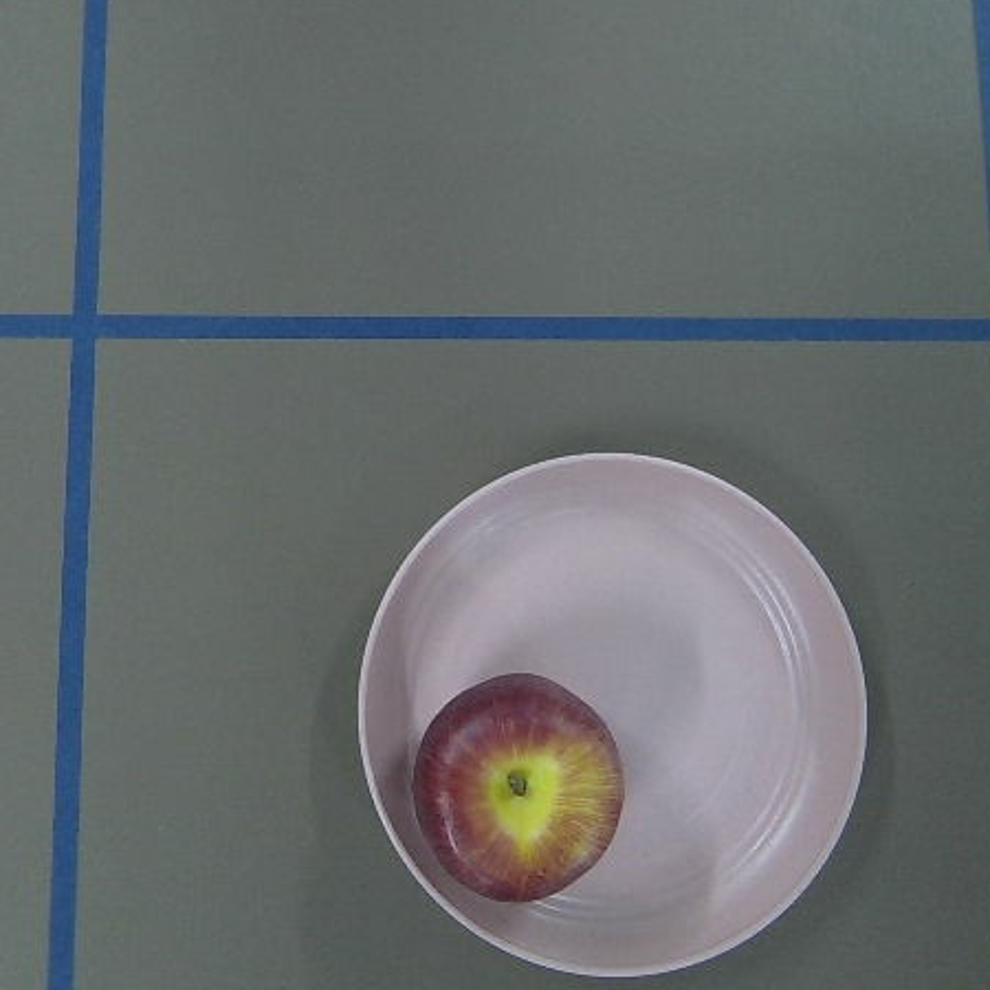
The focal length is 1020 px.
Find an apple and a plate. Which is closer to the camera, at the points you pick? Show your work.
Apple: at (515, 782), depth ≈ 35.3 cm
Plate: at (628, 577), depth ≈ 42.7 cm
Depths: 35.3 < 42.7
Closer to the camera: apple
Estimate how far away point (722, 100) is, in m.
0.457
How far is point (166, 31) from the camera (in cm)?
45.3
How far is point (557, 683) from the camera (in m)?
0.384
